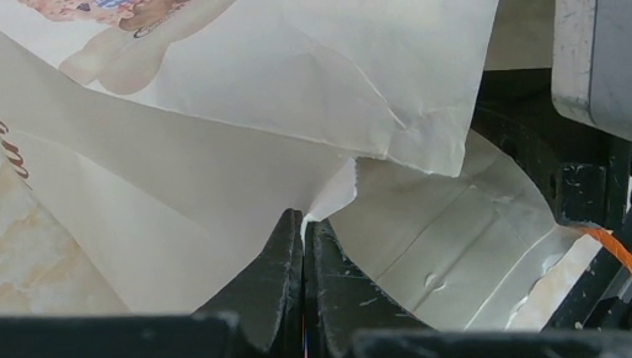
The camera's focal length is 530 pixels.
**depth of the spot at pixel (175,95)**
0.155 m

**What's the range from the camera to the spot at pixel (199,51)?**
0.156 m

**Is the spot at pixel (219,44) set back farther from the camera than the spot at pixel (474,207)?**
no

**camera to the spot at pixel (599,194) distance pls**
0.148 m

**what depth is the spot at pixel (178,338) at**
0.033 m

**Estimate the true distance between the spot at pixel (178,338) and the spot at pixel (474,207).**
0.216 m

